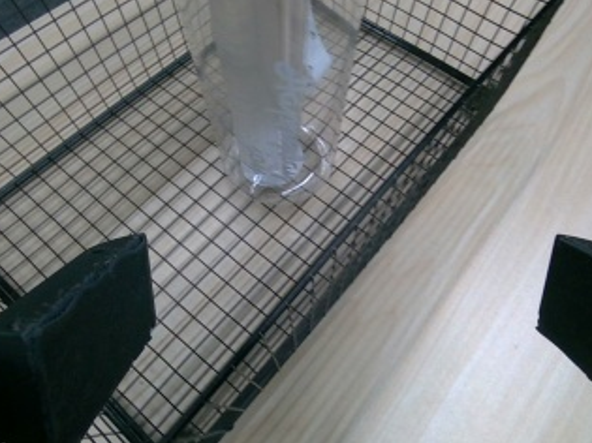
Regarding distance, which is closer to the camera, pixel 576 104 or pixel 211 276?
pixel 211 276

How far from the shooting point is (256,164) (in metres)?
0.218

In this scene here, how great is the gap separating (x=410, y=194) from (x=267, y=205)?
0.303 ft

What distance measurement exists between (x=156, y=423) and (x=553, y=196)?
0.933ft

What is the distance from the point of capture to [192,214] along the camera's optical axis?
0.265 metres

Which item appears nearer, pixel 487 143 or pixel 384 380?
pixel 384 380

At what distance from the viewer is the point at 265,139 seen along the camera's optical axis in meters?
0.196

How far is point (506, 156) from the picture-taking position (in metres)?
0.287

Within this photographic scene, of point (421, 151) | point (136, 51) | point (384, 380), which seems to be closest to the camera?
point (421, 151)

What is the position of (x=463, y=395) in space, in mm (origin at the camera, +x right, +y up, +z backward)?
(92, -96, -221)

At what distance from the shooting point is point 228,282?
247mm

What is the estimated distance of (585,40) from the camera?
336mm

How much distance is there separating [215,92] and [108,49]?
0.672ft

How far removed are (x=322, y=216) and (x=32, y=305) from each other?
213mm

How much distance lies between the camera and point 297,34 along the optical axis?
0.465 feet

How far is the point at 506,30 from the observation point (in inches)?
13.39

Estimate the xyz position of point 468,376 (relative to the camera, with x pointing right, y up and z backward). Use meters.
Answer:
(0.097, -0.087, -0.225)

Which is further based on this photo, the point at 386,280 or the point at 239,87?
the point at 386,280

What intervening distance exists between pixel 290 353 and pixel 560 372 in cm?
15.4

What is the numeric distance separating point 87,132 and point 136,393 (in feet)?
0.592

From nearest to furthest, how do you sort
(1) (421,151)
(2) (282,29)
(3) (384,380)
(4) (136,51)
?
(2) (282,29)
(1) (421,151)
(3) (384,380)
(4) (136,51)

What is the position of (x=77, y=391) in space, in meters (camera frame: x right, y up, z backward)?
(-0.034, -0.026, -0.064)

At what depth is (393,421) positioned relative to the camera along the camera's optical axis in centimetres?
21.6
